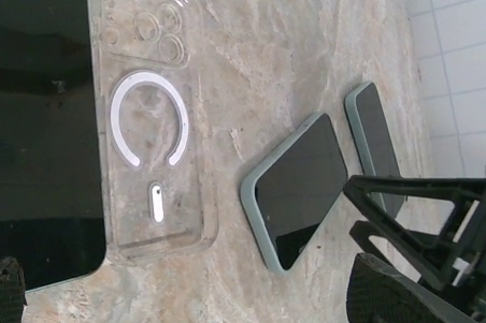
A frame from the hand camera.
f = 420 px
Tapping the case seen at (146, 19) on its right edge sends it which way, away from the centre or toward the centre of the image? -> away from the centre
If this photo were mirrored side-to-side, on which side of centre would the phone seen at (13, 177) be: right or left? -> right
If one arm comes in from the left edge of the photo and another from the right, which arm is nearer to the phone, right or left? -> left
